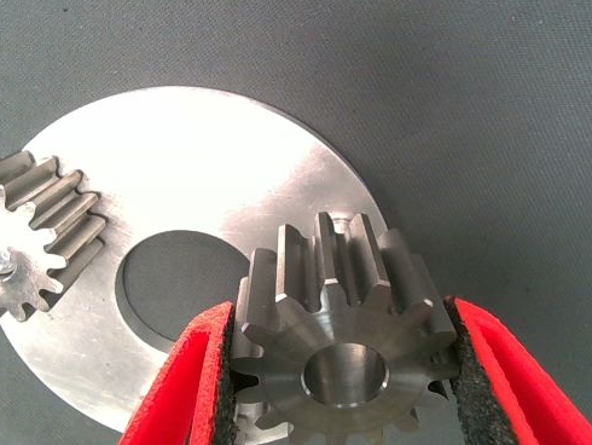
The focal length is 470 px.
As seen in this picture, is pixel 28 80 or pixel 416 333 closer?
pixel 416 333

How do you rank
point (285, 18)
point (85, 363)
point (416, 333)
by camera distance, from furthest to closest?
point (85, 363) > point (285, 18) > point (416, 333)

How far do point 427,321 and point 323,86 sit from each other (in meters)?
0.075

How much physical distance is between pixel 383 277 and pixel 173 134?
0.078 m

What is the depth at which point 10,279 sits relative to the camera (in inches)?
4.65

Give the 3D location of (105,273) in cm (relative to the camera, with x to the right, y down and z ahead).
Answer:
(-6.1, 1.6, 14.9)

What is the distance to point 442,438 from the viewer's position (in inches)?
7.23

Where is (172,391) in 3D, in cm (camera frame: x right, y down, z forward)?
(-2.0, 2.7, 7.5)

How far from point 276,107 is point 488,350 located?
8.7 centimetres

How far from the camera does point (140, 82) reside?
13.1 cm

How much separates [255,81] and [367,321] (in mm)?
80

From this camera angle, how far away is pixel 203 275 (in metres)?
0.156

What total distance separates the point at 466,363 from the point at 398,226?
70 mm

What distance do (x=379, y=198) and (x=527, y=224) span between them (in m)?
0.048

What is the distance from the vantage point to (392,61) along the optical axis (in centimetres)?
12.7

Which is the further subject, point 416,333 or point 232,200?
point 232,200

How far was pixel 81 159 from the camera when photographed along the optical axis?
0.133m

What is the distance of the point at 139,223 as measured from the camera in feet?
0.462

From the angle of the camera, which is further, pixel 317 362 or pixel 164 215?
pixel 164 215

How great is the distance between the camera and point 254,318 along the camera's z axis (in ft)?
0.263

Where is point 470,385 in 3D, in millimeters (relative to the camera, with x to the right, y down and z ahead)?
(30, 28, 80)

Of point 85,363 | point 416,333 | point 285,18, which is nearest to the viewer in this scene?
point 416,333

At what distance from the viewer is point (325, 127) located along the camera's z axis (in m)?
0.135
